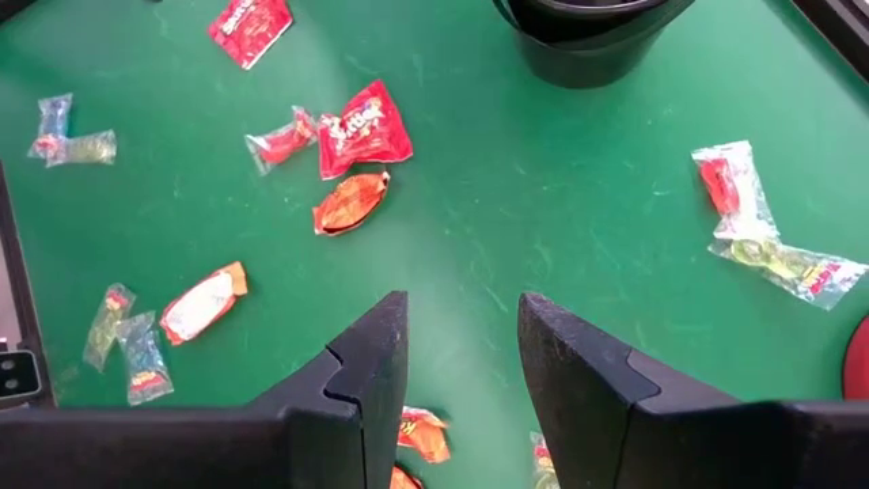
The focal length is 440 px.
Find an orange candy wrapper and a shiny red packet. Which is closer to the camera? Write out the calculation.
Orange candy wrapper: pixel (421, 432), depth ≈ 31.3 cm
Shiny red packet: pixel (363, 136), depth ≈ 37.6 cm
Depths: 31.3 < 37.6
Closer: orange candy wrapper
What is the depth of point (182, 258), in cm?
40.7
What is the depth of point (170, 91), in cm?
44.8
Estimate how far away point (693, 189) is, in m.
0.325
